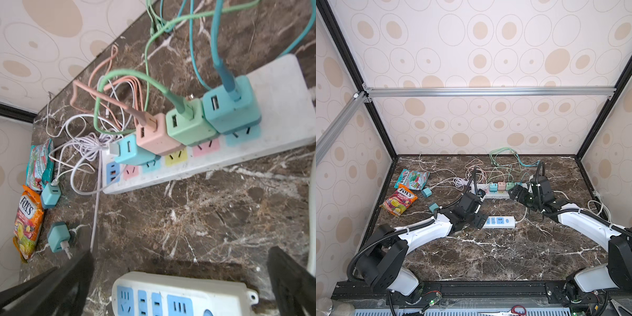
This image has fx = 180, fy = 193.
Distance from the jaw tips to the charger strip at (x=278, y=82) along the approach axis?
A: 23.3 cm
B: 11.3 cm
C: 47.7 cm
B
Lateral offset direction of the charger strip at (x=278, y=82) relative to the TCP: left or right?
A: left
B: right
B
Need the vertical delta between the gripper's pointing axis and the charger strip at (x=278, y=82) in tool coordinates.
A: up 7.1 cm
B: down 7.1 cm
A
